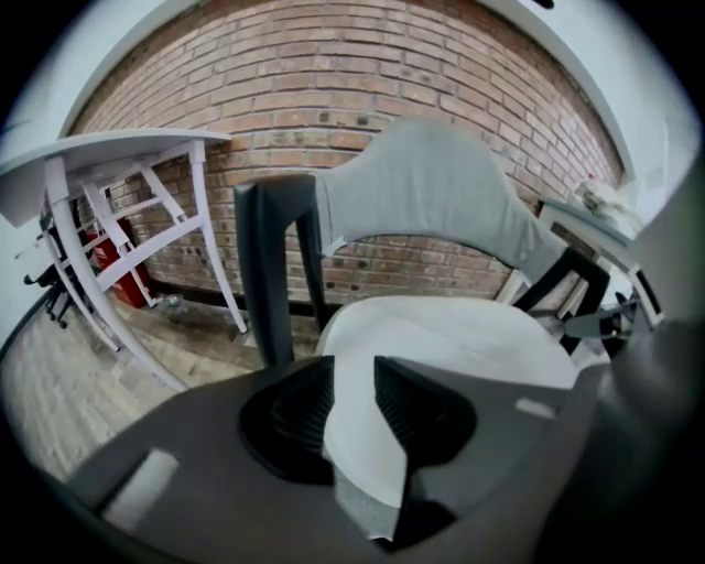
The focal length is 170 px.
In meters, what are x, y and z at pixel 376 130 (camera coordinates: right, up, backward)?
(0.063, 0.422, -0.385)

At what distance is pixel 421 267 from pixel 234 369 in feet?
2.932

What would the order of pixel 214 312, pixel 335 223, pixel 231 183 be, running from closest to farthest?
pixel 335 223, pixel 231 183, pixel 214 312

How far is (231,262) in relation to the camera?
62.3 centimetres

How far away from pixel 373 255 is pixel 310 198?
0.479 metres

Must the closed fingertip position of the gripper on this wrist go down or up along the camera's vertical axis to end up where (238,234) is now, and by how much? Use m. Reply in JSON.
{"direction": "up", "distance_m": 0.078}

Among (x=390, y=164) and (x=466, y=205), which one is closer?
(x=390, y=164)

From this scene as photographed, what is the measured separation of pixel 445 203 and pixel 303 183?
1.066 feet

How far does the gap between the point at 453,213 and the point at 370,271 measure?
38.5cm

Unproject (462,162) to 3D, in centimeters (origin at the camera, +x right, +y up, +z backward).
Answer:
(23.6, 25.1, -28.3)

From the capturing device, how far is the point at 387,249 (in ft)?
1.983

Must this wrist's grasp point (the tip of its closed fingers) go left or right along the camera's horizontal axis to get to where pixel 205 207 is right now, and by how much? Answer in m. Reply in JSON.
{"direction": "left", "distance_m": 0.438}

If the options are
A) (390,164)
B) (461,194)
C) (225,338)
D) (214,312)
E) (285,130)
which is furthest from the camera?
(214,312)

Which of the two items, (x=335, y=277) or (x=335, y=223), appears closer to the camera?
(x=335, y=223)

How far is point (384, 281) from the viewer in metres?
0.688

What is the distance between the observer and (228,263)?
624mm

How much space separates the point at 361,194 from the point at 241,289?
28.96 inches

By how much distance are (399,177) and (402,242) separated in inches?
12.73

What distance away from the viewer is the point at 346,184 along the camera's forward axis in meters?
0.221

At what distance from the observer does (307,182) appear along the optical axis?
13.8 cm

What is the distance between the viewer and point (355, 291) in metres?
0.717

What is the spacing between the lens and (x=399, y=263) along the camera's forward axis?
64.1cm

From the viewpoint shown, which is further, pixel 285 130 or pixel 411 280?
pixel 411 280

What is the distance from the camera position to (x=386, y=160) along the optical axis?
0.857ft

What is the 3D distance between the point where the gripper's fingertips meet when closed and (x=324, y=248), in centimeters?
16.0

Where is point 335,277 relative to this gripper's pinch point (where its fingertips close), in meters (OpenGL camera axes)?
(-0.086, 0.052, -0.563)

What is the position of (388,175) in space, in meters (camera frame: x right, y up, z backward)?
(0.062, 0.186, -0.275)
